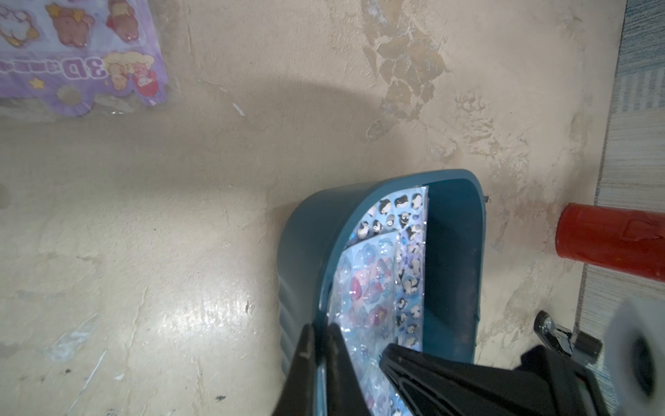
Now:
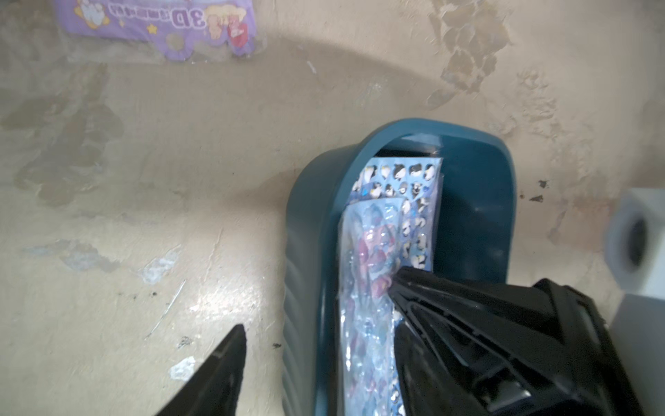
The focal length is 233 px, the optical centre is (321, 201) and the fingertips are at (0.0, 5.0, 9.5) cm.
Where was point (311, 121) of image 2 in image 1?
[242, 165]
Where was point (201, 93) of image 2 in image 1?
[107, 148]
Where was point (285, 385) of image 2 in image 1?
out of view
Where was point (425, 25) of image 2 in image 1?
[359, 58]
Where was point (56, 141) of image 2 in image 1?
out of view
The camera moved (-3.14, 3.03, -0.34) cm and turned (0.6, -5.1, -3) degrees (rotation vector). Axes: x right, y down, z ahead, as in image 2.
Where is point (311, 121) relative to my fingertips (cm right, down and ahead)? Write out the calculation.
Same point in image 1: (242, 165)
Lens distortion: small
Without the rotation = (242, 165) rotated by (-0.6, 5.1, 3) degrees = (266, 165)
Parallax in x = 266 - 311 = -45 px
Pixels from centre = 266 - 321 = -55 px
Depth = (focal length · move right - pixels from centre · move ahead) / parallax = (233 · (-3.14) - (-55) · (-0.34)) / (-45) = (-731.62 - 18.7) / (-45) = -750.32 / (-45) = 16.7 cm
Right of the camera ≈ -0.7 cm
Down from the camera ≈ -5.4 cm
From the fingertips = (right, down, depth) - fingertips = (-0.7, -5.4, 16.7) - (0.0, 5.0, 9.5) = (-0.7, -10.4, 7.2) cm
Between the fingers? no
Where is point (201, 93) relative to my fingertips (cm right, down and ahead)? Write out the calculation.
Same point in image 1: (107, 148)
Lens distortion: small
Without the rotation = (107, 148) rotated by (-0.6, 5.1, 3) degrees = (146, 144)
Parallax in x = 146 - 201 = -55 px
Pixels from centre = 146 - 321 = -175 px
Depth = (focal length · move right - pixels from centre · move ahead) / parallax = (233 · (-3.14) - (-175) · (-0.34)) / (-55) = (-731.62 - 59.5) / (-55) = -791.12 / (-55) = 14.4 cm
Right of the camera ≈ -7.4 cm
Down from the camera ≈ -6.3 cm
From the fingertips = (right, down, depth) - fingertips = (-7.4, -6.3, 14.4) - (0.0, 5.0, 9.5) = (-7.4, -11.3, 4.9) cm
Between the fingers? no
